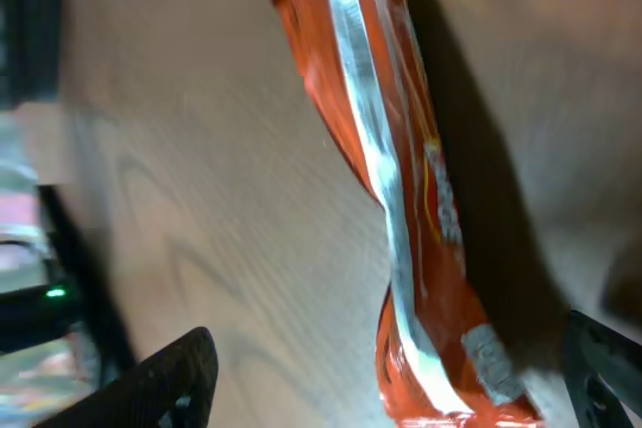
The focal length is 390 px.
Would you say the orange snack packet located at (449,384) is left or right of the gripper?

right

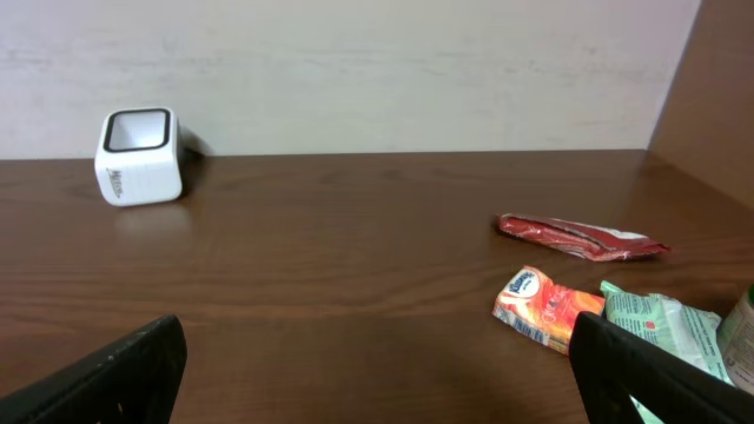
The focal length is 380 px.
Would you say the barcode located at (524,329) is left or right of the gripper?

right

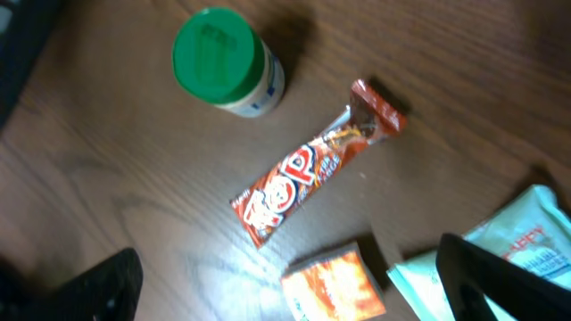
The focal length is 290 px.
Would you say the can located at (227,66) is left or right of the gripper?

left

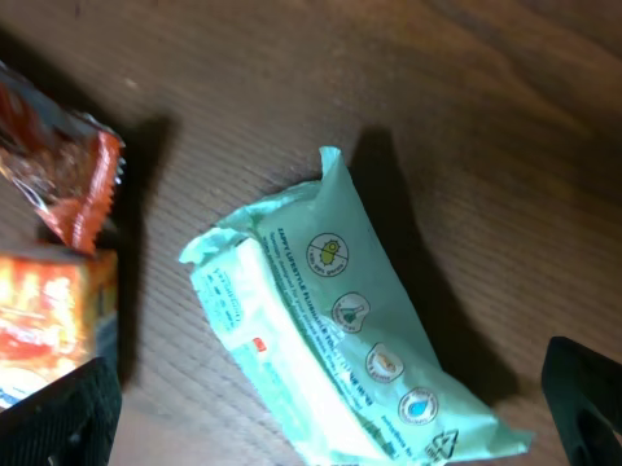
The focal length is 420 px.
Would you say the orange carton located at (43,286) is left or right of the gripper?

left

